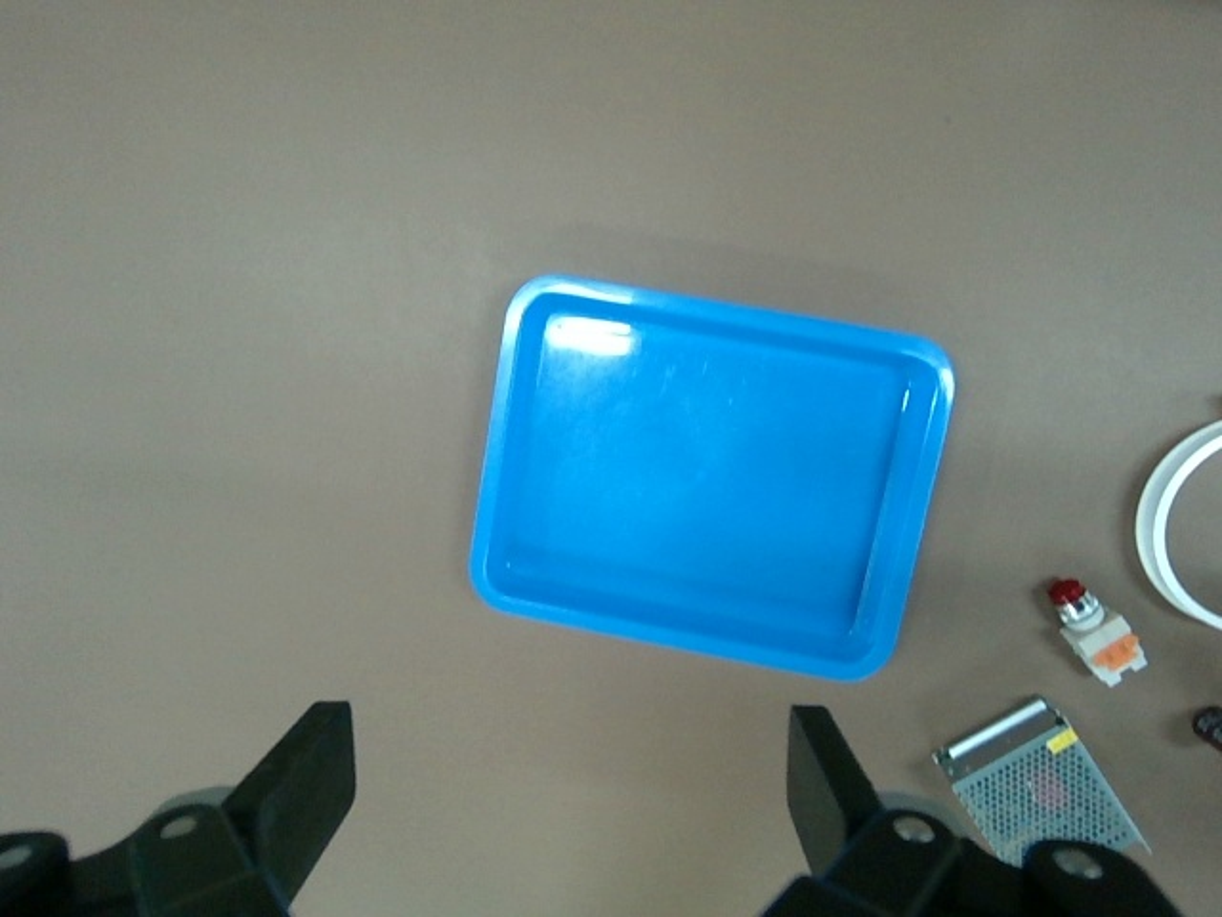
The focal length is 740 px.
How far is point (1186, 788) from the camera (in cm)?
58.1
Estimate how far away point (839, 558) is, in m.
0.58
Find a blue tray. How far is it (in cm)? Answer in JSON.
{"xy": [707, 480], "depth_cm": 58.4}
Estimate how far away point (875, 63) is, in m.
0.54
